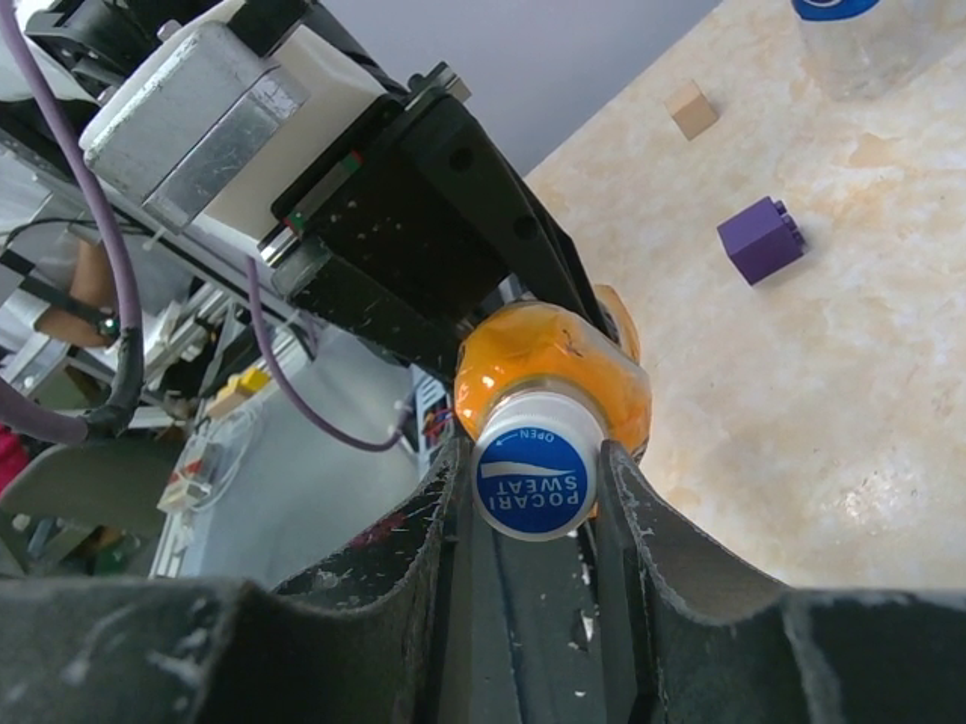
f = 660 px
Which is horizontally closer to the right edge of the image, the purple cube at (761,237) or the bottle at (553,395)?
the purple cube
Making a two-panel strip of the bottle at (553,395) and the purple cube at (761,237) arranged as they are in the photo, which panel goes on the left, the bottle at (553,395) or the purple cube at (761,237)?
the bottle
